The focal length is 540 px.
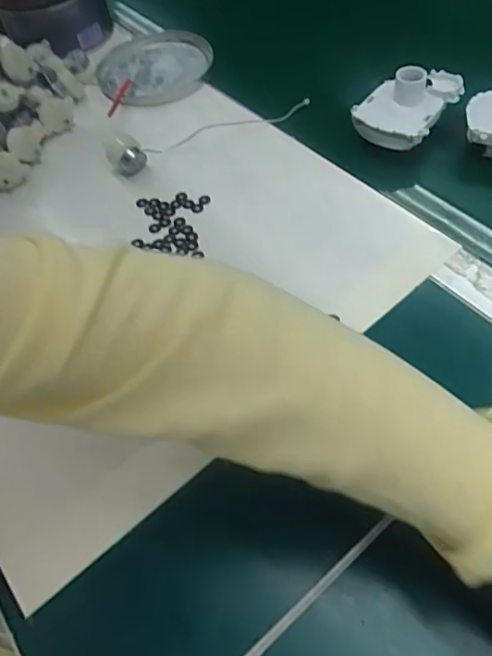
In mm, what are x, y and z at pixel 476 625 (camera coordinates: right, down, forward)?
(119, 153, 287)

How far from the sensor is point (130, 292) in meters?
0.239

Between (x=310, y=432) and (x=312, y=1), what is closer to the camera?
(x=310, y=432)

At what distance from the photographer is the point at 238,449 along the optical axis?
9.85 inches

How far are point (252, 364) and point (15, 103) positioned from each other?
42.7 cm

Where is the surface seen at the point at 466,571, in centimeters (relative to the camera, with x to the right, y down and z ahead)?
(9.2, 10.1, 23.1)

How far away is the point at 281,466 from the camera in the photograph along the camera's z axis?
248 mm

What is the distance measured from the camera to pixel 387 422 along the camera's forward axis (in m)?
0.230

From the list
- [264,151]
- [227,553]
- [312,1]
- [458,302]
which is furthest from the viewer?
[312,1]

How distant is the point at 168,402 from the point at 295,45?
1339 mm

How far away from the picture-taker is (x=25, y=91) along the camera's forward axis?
0.537m

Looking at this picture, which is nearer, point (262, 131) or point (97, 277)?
point (97, 277)

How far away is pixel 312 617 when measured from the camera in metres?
0.298

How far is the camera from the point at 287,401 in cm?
23.8

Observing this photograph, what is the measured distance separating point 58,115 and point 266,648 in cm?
49.6

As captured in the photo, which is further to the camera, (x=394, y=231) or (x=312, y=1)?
(x=312, y=1)

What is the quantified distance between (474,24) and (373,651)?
2.785ft

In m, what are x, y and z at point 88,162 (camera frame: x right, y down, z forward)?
(-0.151, -0.159, 0.519)

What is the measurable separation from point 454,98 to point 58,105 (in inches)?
15.25

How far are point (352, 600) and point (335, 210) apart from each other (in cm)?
28.9

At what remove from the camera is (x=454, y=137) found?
0.502 m

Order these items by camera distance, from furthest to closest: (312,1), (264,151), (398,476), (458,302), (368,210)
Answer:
(312,1), (264,151), (368,210), (458,302), (398,476)

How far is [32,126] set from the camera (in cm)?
53.1
